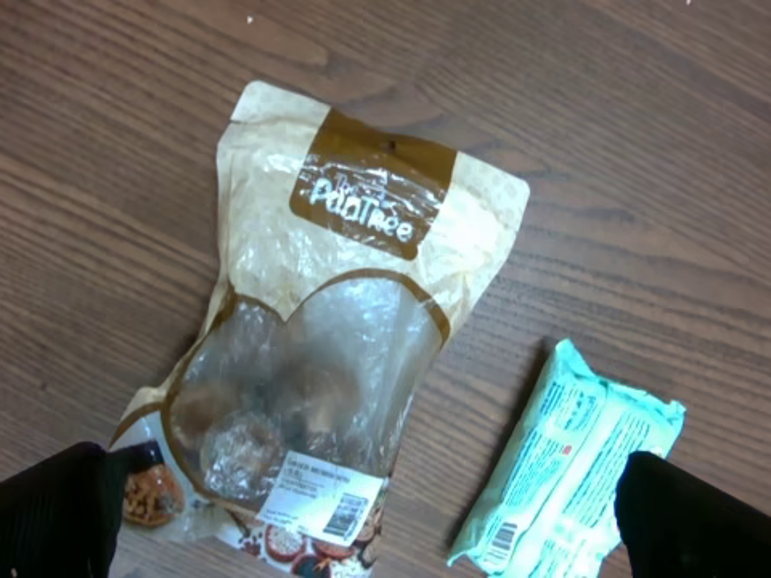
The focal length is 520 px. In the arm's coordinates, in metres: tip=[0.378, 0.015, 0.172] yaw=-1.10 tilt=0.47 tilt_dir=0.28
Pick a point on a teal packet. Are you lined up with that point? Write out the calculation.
Teal packet: pixel (540, 532)
Spot straight below the gripper: (332, 365)
Error right in the image ~ 0.106 m
Error up in the image ~ -0.087 m
Image right, in the arm's axes = (cos(yaw), sin(yaw)) = (cos(-1.10), sin(-1.10)) = (0.454, -0.891)
Image up, in the arm's axes = (-sin(yaw), cos(yaw)) = (0.891, 0.454)
Move = error right * image right + error up * image up = 0.106 * (0.454, -0.891) + (-0.087) * (0.891, 0.454) = (-0.029, -0.134) m
Target = tip + move = (0.378, 0.015) + (-0.029, -0.134) = (0.349, -0.119) m
Distance to move = sqrt((-0.029)**2 + (-0.134)**2) = 0.137 m
Lined up (within 0.02 m)? 0.137 >= 0.02, so no
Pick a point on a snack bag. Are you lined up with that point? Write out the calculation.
Snack bag: pixel (371, 219)
Spot straight below the gripper: (332, 365)
Error right in the image ~ 0.019 m
Error up in the image ~ 0.070 m
Image right, in the arm's axes = (cos(yaw), sin(yaw)) = (cos(-1.10), sin(-1.10)) = (0.454, -0.891)
Image up, in the arm's axes = (-sin(yaw), cos(yaw)) = (0.891, 0.454)
Move = error right * image right + error up * image up = 0.019 * (0.454, -0.891) + 0.070 * (0.891, 0.454) = (0.071, 0.015) m
Target = tip + move = (0.378, 0.015) + (0.071, 0.015) = (0.449, 0.030) m
Distance to move = sqrt(0.071**2 + 0.015**2) = 0.073 m
Lined up (within 0.02 m)? 0.073 >= 0.02, so no
